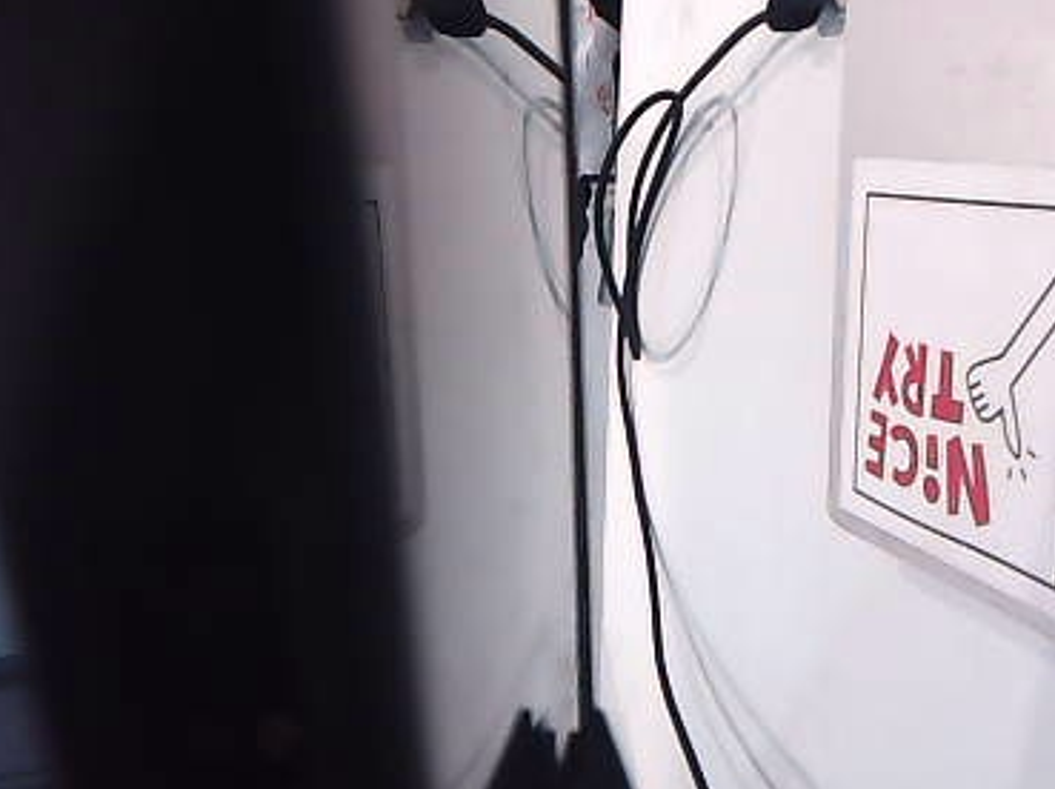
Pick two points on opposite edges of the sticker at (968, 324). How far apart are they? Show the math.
Physical span ≈ 9.0 cm
Opposite edges: (956, 566), (977, 167)
Apparent span = √((977 − 956)² + (566 − 167)²) = 400 px
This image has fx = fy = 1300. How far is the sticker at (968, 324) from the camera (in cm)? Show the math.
Depth = focal length × physical span / apparent span = 1300 × 9.0 / 400 = 29.2 cm
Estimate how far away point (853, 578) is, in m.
0.369
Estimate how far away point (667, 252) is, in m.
0.488
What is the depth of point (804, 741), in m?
0.394
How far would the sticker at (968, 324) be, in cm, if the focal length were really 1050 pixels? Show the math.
Depth = focal length × physical span / apparent span = 1050 × 9.0 / 400 = 23.6 cm
